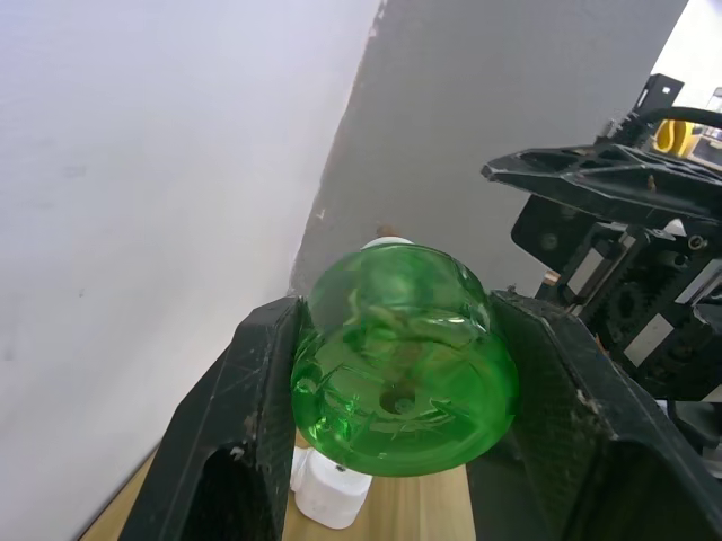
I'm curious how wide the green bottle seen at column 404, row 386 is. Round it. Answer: Roughly 4 cm.
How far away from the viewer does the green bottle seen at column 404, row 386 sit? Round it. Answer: Close to 8 cm.
